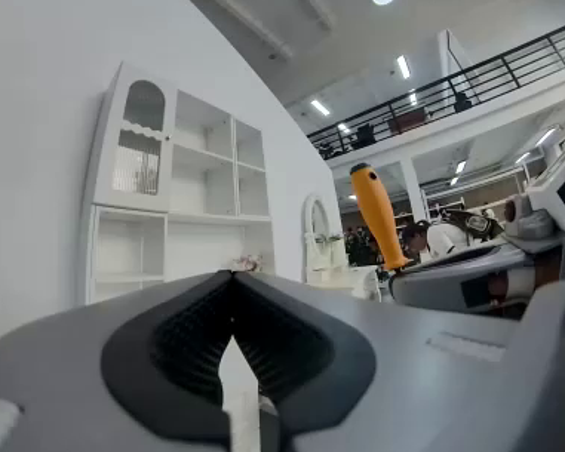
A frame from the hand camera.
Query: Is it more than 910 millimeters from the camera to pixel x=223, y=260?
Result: yes
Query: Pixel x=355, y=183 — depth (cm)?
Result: about 19.7 centimeters
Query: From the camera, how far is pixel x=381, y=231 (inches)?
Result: about 7.4 inches
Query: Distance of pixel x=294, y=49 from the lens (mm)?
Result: about 4551 millimeters
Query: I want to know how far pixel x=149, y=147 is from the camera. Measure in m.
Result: about 0.729 meters
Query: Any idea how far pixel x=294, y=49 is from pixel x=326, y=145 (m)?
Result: about 2.612 meters
